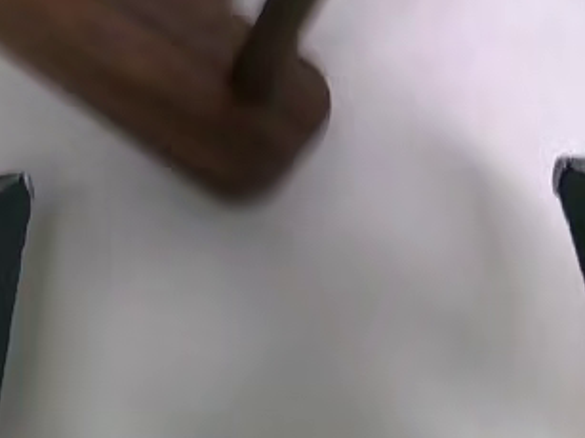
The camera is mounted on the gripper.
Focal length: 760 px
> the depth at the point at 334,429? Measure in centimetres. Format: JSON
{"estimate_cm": 11.6}
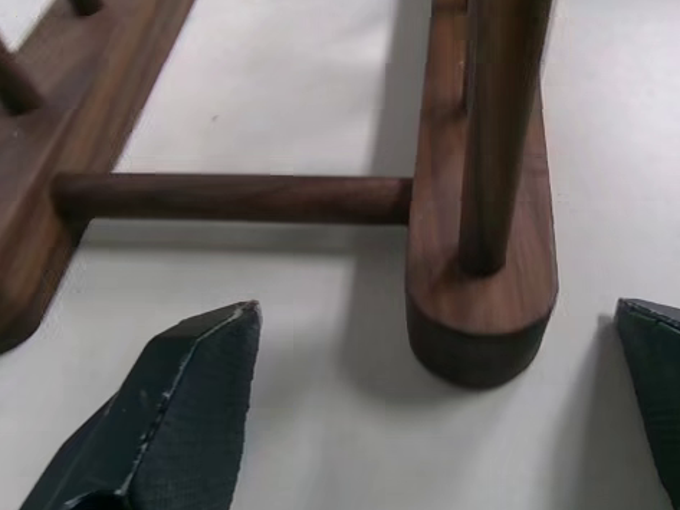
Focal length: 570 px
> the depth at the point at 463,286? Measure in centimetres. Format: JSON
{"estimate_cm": 8.5}
